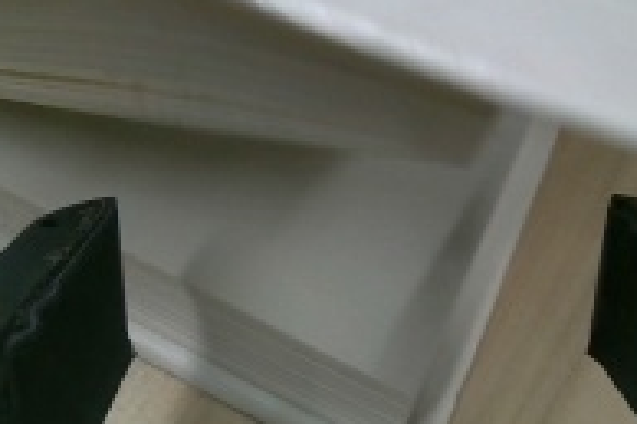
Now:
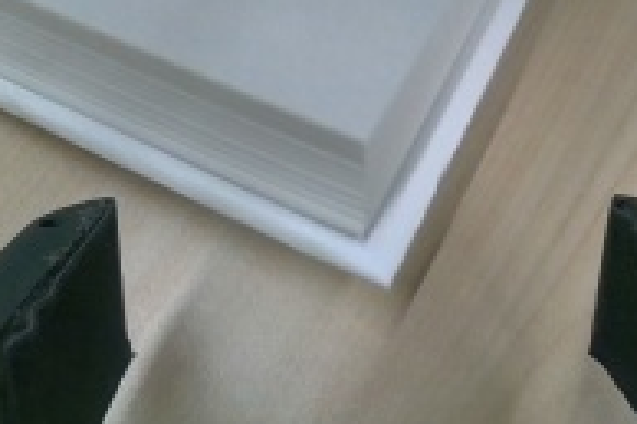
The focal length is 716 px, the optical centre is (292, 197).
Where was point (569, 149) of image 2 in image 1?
[519, 348]
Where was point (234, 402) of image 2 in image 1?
out of view
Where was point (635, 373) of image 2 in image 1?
on the gripper
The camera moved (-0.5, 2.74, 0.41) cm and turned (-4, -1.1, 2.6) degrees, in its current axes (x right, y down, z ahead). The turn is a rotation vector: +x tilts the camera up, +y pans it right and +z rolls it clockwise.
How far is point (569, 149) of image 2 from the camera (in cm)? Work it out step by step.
In image 1: (519, 348)
Lens distortion: small
Corrected for the turn = (519, 348) rotated by (4, 1.1, -2.6) degrees = (537, 287)
Parallax in y = 287 - 149 = 138 px
Pixels from centre = 287 - 197 = 90 px
Depth = (focal length * move down - pixels from centre * move ahead) / parallax = (716 * 2.74 - 90 * 0.41) / 138 = (1961.84 - 36.9) / 138 = 1924.94 / 138 = 13.9 cm
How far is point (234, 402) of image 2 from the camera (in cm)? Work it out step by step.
In image 1: out of view, so can't triangulate
Depth ≈ 12.0 cm
